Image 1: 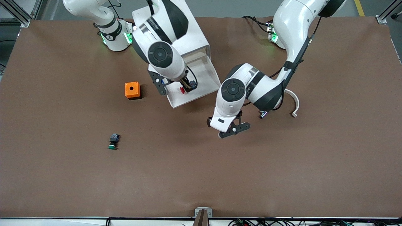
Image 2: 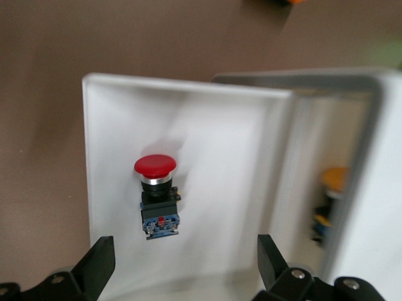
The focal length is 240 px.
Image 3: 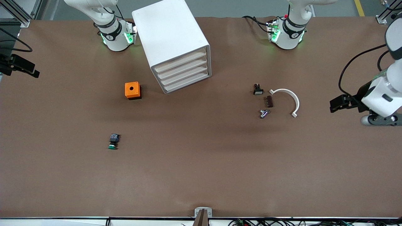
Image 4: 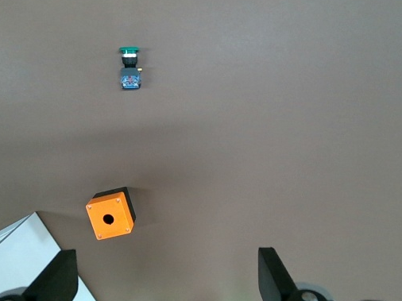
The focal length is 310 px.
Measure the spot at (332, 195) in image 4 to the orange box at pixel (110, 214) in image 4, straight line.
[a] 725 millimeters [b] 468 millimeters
[b]
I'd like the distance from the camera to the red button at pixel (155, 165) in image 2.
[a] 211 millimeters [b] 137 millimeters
[a]
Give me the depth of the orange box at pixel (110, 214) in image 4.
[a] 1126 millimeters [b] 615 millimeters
[b]
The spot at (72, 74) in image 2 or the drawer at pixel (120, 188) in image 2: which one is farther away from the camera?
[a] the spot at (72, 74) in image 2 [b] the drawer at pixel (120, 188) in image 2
[a]
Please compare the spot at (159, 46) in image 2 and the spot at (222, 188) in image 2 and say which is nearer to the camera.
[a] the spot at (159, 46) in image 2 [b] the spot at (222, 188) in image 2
[b]
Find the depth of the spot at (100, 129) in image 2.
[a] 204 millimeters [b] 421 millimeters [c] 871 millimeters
[a]
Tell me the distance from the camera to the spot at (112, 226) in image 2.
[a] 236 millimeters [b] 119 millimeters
[a]
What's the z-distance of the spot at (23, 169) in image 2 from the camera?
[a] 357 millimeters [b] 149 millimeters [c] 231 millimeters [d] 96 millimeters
[a]
